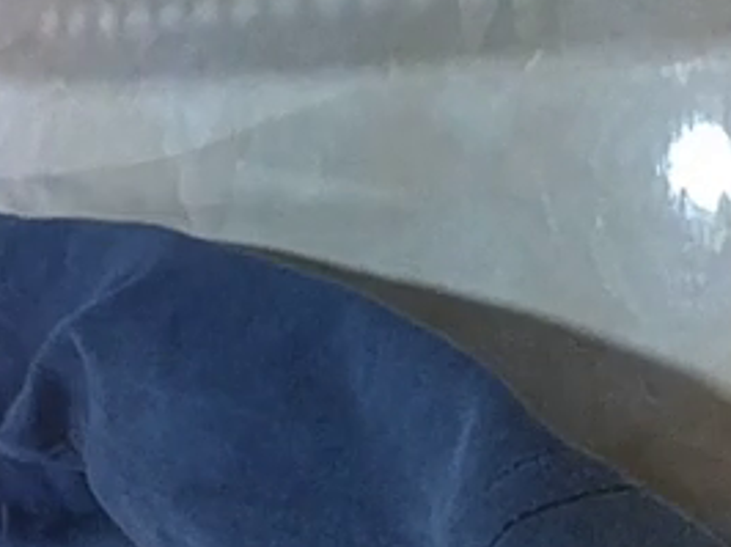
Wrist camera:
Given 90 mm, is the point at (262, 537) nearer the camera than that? no
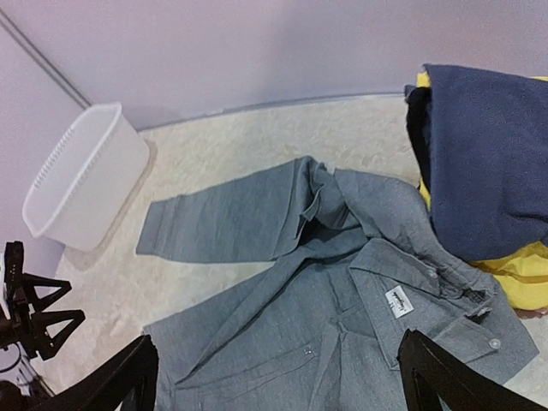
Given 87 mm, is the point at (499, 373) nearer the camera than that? no
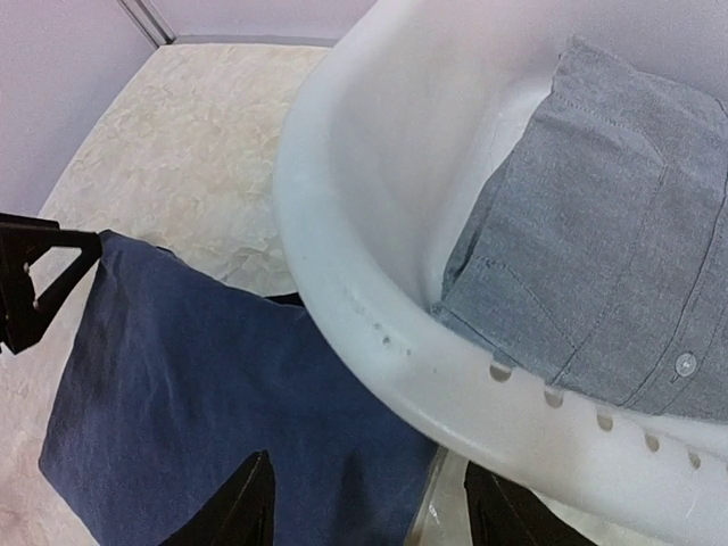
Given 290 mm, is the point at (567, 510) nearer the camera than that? yes
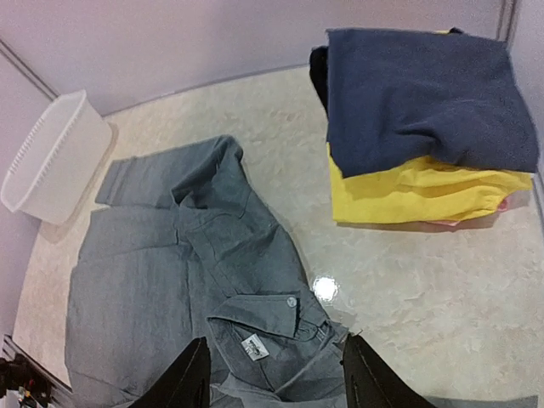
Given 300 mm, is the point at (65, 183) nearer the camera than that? no
